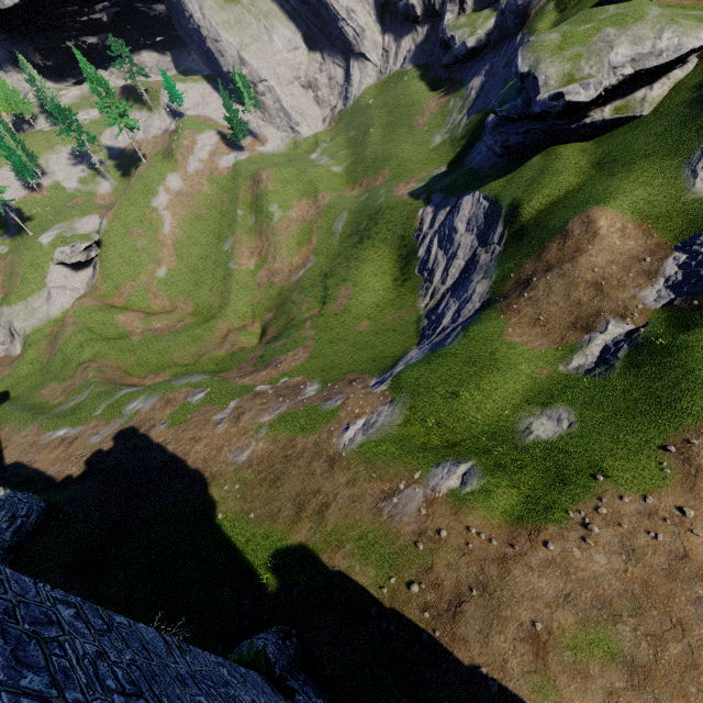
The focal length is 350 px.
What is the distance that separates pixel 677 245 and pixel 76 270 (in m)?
72.0

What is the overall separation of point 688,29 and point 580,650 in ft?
121

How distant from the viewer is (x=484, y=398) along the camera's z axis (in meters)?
19.5

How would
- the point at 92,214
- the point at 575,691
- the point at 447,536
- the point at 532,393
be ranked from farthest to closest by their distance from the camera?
the point at 92,214 > the point at 532,393 > the point at 447,536 > the point at 575,691

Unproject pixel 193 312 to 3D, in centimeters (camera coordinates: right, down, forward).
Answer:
(-2360, -584, 5262)

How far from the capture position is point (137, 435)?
2864 cm

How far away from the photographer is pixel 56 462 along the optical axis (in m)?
29.2

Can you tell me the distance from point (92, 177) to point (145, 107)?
17.6 metres

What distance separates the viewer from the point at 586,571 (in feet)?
39.2

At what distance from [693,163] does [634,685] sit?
26.5m

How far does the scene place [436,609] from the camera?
12.6 m

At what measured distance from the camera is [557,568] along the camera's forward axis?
12.3 metres

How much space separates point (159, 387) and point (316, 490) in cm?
2231

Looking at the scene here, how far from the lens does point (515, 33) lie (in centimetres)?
4309

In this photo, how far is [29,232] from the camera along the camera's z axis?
193 ft

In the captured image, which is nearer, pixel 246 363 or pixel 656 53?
pixel 656 53

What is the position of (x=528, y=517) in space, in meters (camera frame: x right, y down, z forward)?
(7.04, 6.60, 13.95)

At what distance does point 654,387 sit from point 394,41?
242 feet

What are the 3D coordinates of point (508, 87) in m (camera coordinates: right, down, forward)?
(14.61, -24.66, 32.81)

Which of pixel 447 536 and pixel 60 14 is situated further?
pixel 60 14

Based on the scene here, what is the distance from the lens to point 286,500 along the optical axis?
19297mm

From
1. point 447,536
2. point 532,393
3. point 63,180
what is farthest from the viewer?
point 63,180

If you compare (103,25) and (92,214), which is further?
(103,25)
